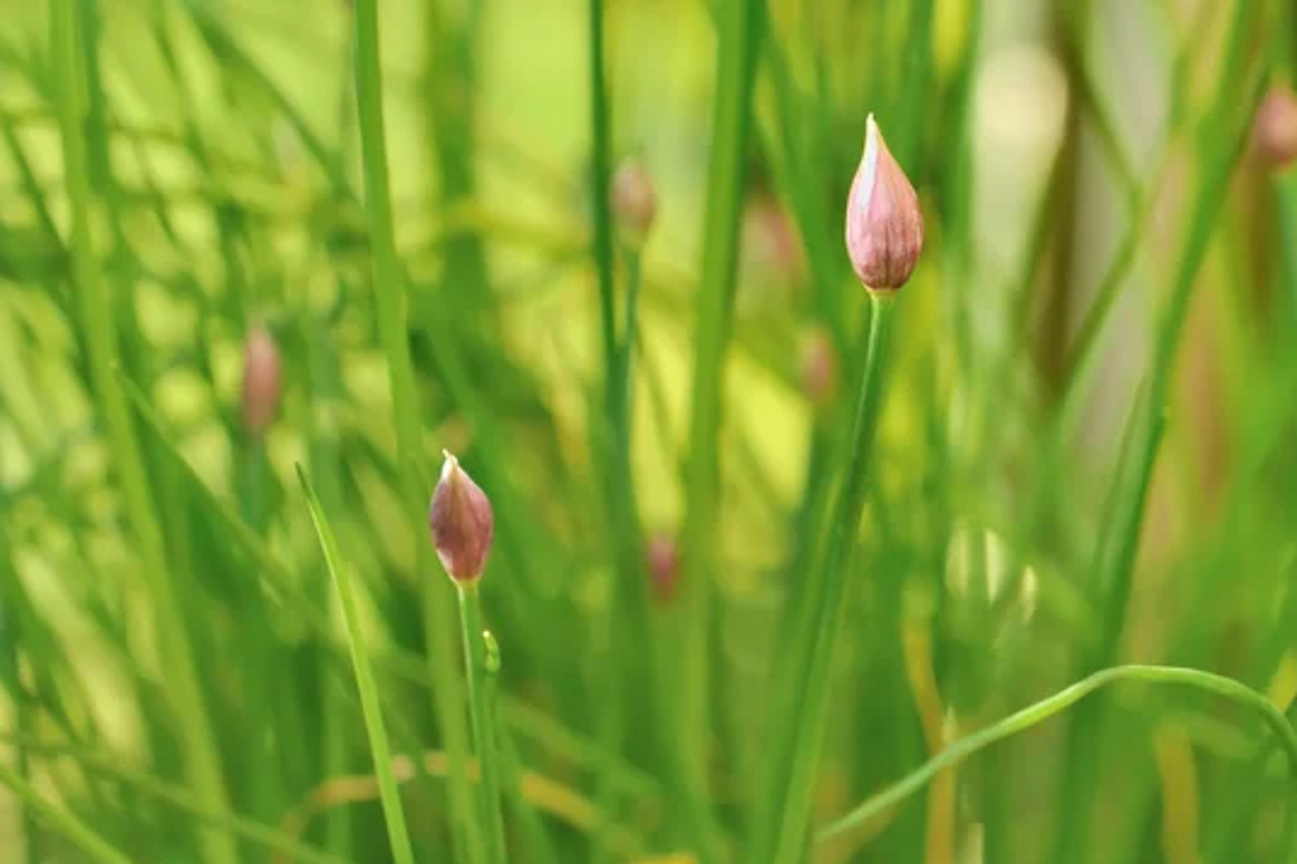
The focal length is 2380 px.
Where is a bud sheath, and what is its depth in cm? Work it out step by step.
Position in the image: (882, 219)
Endpoints: (872, 117), (886, 291)
Span in pixels = √((886 − 872)² + (291 − 117)²) = 175 px
Actual span ≈ 1.9 cm
Depth = focal length × actual span / span in pixels = 2380 × 1.9 / 175 = 25.8 cm
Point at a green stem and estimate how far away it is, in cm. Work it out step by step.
Position in the image: (1056, 710)
Endpoints: (819, 836), (1259, 695)
Span in pixels = √((1259 − 819)² + (836 − 695)²) = 462 px
Actual span ≈ 5.7 cm
Depth = focal length × actual span / span in pixels = 2380 × 5.7 / 462 = 29.4 cm
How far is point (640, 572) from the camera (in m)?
0.427
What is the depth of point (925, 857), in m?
0.428
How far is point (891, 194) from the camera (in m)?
0.264
